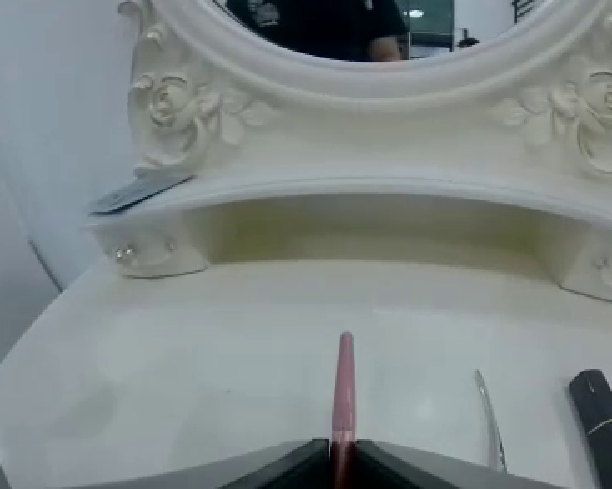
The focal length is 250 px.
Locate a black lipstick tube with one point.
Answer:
(602, 429)

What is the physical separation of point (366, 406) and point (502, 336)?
118 mm

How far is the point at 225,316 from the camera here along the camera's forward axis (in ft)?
0.700

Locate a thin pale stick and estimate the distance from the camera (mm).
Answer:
(491, 419), 92 mm

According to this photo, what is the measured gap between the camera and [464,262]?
9.12 inches

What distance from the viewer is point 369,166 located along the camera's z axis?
24.6 cm

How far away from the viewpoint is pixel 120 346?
7.96 inches

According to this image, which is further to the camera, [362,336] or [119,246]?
[119,246]

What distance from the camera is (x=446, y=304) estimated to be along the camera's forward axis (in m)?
0.182

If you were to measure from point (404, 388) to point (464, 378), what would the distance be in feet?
0.134

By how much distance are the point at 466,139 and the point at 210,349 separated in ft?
1.050

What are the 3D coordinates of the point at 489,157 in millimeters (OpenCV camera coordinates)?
(195, -108, 241)

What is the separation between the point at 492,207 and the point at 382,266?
153 mm

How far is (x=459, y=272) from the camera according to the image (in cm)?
21.8

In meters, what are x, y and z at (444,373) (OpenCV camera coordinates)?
(0.086, 0.077, 0.127)

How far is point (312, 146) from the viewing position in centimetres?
30.0

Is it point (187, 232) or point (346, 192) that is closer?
point (346, 192)

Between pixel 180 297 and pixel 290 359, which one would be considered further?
pixel 180 297

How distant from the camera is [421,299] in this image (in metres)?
0.193

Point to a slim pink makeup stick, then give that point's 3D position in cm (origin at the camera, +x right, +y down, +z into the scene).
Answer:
(347, 386), at (1.9, 7.0, 11.0)
